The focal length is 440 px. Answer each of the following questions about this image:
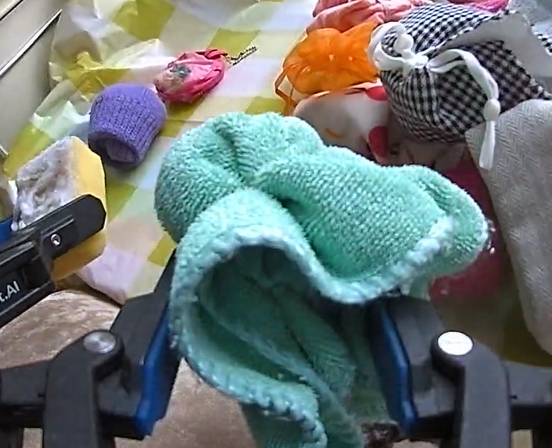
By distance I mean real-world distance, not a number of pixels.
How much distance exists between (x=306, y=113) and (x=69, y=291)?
0.748 ft

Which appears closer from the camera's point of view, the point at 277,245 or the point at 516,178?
the point at 277,245

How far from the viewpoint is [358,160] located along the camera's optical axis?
0.330 feet

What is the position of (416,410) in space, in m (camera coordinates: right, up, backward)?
(0.025, -0.034, -0.071)

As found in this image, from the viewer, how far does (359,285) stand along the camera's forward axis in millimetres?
89

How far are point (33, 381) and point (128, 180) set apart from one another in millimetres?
301

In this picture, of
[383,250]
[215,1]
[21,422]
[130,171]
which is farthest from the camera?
[215,1]

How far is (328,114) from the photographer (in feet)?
0.770

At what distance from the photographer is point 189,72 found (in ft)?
1.258

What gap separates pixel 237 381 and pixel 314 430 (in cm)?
2.3

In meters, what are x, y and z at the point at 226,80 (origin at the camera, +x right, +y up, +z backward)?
(-0.047, 0.135, -0.395)

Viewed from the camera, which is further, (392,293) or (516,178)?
(516,178)

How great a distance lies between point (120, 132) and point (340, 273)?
0.286m

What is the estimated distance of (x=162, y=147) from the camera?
0.366 m

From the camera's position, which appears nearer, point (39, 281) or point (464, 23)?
point (39, 281)

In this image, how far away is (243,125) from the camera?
11.4 cm

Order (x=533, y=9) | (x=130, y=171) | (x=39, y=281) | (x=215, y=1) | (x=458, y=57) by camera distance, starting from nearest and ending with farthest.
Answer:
1. (x=39, y=281)
2. (x=458, y=57)
3. (x=533, y=9)
4. (x=130, y=171)
5. (x=215, y=1)

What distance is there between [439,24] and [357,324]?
0.451 ft

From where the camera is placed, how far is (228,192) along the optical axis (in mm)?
105

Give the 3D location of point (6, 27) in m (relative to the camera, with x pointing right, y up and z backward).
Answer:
(-0.287, 0.194, -0.362)

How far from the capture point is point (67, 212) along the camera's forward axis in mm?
178

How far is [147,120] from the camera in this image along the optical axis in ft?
1.139
